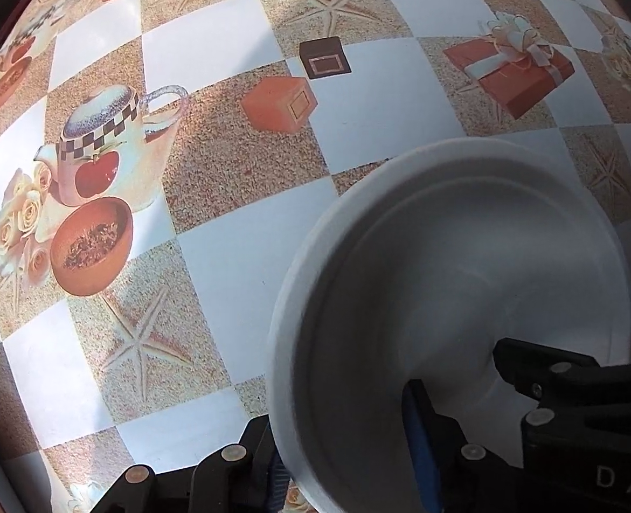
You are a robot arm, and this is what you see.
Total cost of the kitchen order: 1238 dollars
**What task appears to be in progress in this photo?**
A gripper appears to be grasping the rim of a white bowl.

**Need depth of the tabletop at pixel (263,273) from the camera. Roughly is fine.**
approximately 216 mm

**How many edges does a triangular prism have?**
A triangular prism has nine edges.

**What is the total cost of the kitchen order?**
1238 dollars

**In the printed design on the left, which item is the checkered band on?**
The teapot

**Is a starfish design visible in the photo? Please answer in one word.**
Yes

